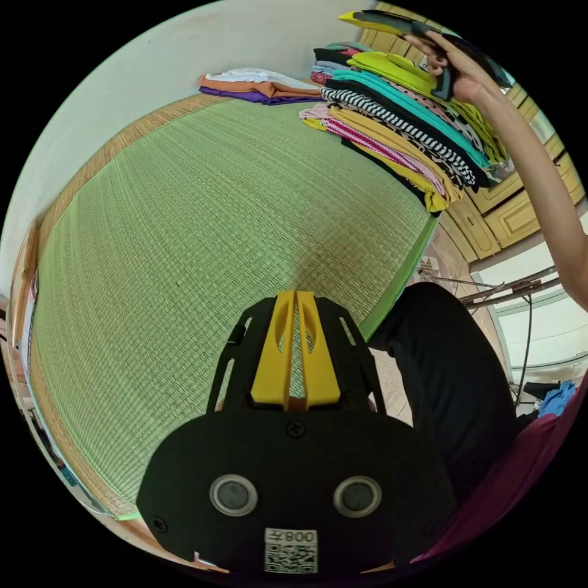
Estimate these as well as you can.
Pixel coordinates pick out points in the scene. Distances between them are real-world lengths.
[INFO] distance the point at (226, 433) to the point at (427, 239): 42 cm
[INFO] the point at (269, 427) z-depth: 5 cm
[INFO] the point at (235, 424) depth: 5 cm
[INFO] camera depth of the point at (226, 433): 4 cm
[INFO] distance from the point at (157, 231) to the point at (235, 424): 31 cm
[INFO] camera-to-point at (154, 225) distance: 21 cm
